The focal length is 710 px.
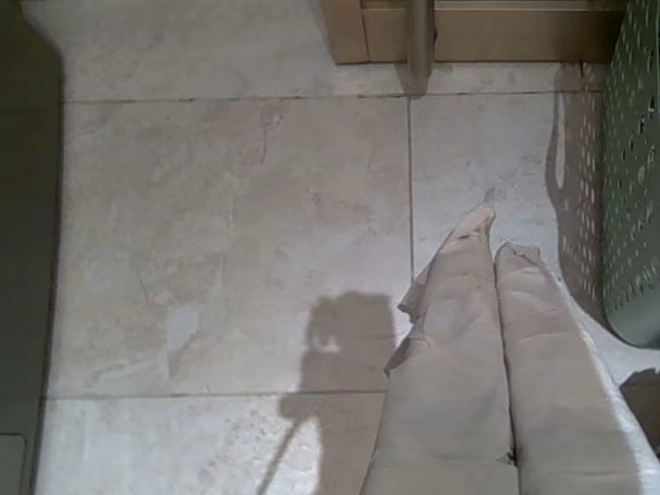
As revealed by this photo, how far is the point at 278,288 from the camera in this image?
2.747 feet

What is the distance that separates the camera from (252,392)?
0.81 meters

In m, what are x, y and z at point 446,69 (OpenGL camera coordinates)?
(0.144, 0.218, -0.871)

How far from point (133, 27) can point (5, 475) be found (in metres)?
0.56

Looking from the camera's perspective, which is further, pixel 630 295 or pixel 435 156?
pixel 435 156

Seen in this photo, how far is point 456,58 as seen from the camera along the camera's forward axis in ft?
2.83

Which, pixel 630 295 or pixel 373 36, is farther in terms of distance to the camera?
pixel 373 36

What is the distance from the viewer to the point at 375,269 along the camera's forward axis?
820 mm

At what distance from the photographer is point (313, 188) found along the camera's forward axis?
33.91 inches

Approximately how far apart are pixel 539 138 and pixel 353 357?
0.34m

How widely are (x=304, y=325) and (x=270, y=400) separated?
0.09 meters

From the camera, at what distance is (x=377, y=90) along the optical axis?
876 millimetres

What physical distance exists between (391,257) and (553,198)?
20.0 centimetres

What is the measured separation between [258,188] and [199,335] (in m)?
0.19

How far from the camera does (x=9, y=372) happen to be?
77.9 cm

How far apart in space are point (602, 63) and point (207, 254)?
0.53m

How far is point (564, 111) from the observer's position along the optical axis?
0.82 meters

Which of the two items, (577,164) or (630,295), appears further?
(577,164)

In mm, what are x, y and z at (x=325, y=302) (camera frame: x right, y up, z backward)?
(-3, -65, -822)

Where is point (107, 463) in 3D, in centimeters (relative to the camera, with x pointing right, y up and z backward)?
(-25.1, -24.7, -82.6)

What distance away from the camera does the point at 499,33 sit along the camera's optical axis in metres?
0.81
